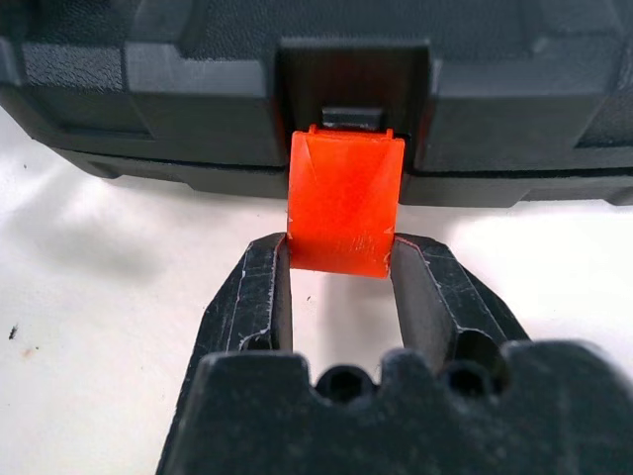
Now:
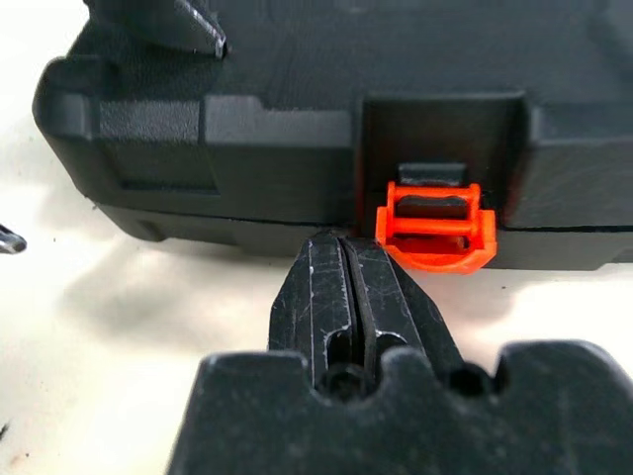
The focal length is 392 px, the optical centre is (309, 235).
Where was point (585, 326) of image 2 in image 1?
[495, 253]
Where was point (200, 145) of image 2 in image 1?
[125, 94]
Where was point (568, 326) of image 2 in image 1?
[481, 253]
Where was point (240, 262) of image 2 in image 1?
[191, 195]
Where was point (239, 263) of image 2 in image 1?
[190, 196]
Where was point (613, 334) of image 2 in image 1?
[518, 260]
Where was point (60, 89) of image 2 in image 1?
out of view
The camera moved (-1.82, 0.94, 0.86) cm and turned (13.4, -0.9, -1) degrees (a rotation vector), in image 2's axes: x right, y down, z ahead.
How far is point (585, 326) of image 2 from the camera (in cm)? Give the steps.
Same point in image 1: (495, 253)
Lens distortion: small
With the camera's turn undone = (495, 253) rotated by (-13.4, 0.9, 1) degrees = (509, 352)
Shift in x = 509 - 585 = -76 px
Pixels from centre = 509 - 309 = 200 px
Depth = (focal length · move right - pixels from centre · move ahead) / shift = (392 · (-1.82) - 200 · 0.86) / (-76) = (-713.44 - 172) / (-76) = -885.44 / (-76) = 11.7 cm
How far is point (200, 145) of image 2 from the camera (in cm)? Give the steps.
Same point in image 1: (125, 94)
Lens distortion: small
With the camera's turn undone = (125, 94) rotated by (-13.4, 0.9, 1) degrees = (144, 189)
Shift in x = 144 - 200 = -56 px
Pixels from centre = 144 - 309 = -165 px
Depth = (focal length · move right - pixels from centre · move ahead) / shift = (392 · (-1.82) - (-165) · 0.86) / (-56) = (-713.44 - (-141.9)) / (-56) = -571.54 / (-56) = 10.2 cm
